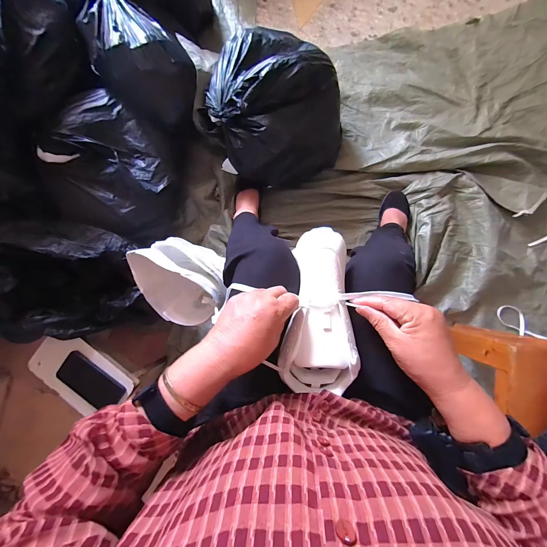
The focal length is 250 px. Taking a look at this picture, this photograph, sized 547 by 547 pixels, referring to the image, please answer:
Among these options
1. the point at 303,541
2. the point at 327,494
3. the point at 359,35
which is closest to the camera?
the point at 303,541

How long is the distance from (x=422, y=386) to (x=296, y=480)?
0.589ft

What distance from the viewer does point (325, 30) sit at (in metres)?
0.882

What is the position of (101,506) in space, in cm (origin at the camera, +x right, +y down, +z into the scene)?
(-15.0, 20.3, 21.9)

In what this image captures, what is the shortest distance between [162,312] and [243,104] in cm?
53.4

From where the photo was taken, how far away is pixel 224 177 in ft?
2.725

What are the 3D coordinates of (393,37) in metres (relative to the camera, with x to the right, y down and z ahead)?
(0.409, -0.804, 0.855)

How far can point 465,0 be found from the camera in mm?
864

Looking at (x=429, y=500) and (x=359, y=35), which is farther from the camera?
(x=359, y=35)

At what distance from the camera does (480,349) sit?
0.450 metres

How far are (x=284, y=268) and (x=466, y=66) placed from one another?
105.8 centimetres

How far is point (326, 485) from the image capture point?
7.42 inches

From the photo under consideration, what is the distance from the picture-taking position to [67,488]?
218 mm

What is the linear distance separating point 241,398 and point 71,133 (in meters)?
0.852

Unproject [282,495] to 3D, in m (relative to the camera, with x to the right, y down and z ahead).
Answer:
(0.006, 0.159, 0.180)

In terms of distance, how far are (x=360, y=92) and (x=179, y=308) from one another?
2.959ft

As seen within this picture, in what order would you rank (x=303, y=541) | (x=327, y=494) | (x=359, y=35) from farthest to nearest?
(x=359, y=35) → (x=327, y=494) → (x=303, y=541)

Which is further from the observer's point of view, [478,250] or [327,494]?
[478,250]

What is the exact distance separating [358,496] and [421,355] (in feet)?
0.504

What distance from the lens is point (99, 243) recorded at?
2.098ft

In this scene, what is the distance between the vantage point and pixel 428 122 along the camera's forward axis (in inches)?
32.25

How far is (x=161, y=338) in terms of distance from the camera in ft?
2.698
